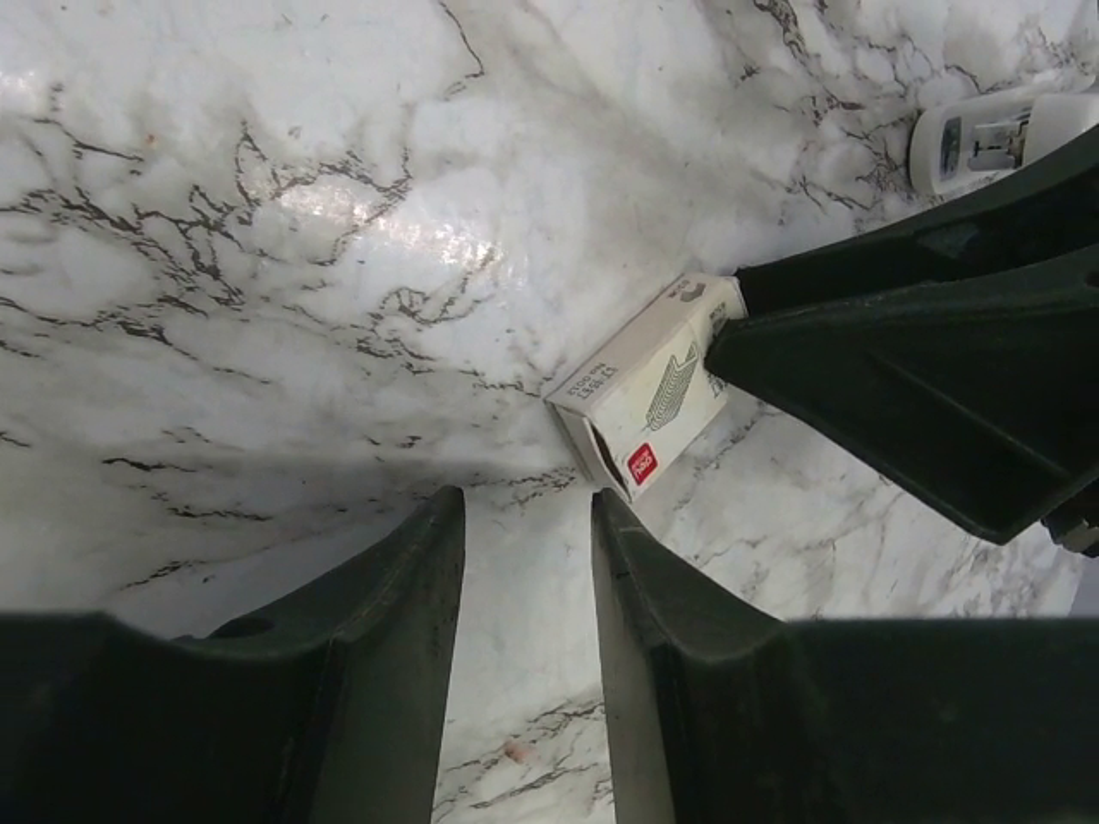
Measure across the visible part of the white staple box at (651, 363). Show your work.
True span: about 3.4 cm
Edge pixels: (621, 330), (706, 424)
Span in pixels = sqrt((706 - 621)^2 + (424 - 330)^2) = 127 px
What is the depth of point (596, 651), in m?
0.20
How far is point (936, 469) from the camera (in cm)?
16.2
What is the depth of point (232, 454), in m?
0.12
